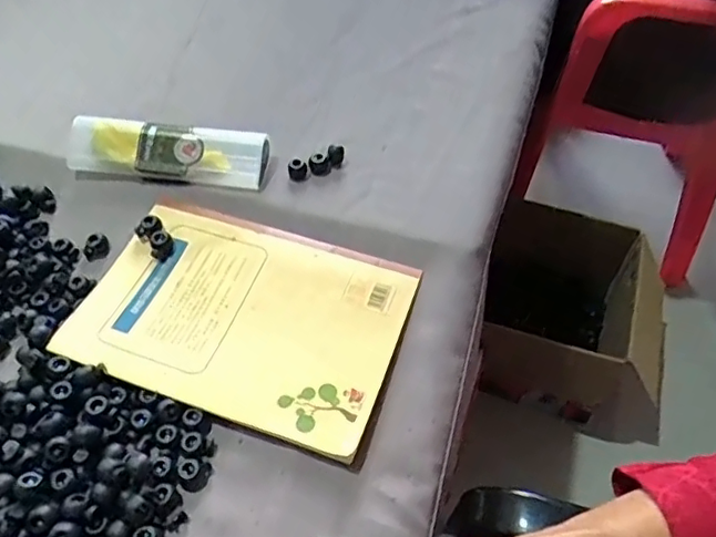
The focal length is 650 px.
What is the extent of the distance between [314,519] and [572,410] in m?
0.65

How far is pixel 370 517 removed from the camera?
35.7 cm

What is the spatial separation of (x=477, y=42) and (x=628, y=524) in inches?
17.33

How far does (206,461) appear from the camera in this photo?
1.252 ft

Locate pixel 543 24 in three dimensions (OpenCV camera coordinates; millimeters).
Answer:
(182, -239, 633)

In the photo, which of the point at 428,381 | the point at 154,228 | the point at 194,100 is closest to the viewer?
the point at 428,381

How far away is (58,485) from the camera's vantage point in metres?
0.35

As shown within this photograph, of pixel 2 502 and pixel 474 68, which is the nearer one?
pixel 2 502

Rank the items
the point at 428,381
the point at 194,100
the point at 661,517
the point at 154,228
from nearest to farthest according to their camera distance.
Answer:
the point at 661,517, the point at 428,381, the point at 154,228, the point at 194,100

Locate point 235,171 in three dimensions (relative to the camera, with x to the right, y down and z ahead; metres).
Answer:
(-0.094, -0.075, 0.494)

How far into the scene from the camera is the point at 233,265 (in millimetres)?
452

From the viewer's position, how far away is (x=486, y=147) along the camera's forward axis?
519 millimetres

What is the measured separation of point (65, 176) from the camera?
51.2cm

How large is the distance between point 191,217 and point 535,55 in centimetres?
35.1

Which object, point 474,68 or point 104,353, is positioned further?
point 474,68

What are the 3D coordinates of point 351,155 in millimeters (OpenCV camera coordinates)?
(-5, -90, 515)

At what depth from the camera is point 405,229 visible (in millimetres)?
463

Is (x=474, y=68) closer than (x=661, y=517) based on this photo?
No

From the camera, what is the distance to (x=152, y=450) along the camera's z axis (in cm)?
38.0

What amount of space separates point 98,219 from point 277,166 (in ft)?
0.47

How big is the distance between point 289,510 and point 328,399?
0.07m

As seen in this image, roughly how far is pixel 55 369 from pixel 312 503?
0.18 meters

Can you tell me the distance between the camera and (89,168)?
19.93 inches
